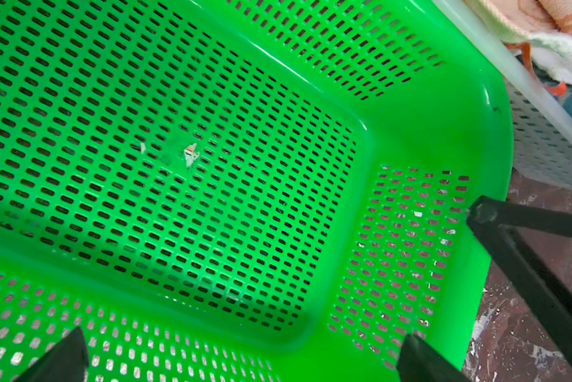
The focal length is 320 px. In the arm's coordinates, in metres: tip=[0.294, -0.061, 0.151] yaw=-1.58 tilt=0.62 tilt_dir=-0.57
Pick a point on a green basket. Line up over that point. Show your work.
Green basket: pixel (148, 117)
Spot straight below the gripper: (166, 259)
Gap right in the image ≈ -0.013 m
Gap up in the image ≈ 0.092 m
Image right, in the arm's axes = (cos(yaw), sin(yaw)) = (cos(-1.58), sin(-1.58)) = (-0.009, -1.000)
Image up, in the arm's axes = (-sin(yaw), cos(yaw)) = (1.000, -0.009)
Move = gap right * image right + gap up * image up = -0.013 * (-0.009, -1.000) + 0.092 * (1.000, -0.009) = (0.092, 0.012) m
New position = tip + move = (0.294, -0.061) + (0.092, 0.012) = (0.386, -0.049) m
Distance to move = sqrt(0.092^2 + 0.012^2) = 0.093 m
Lined up already (within 0.02 m)? 0.093 >= 0.02, so no
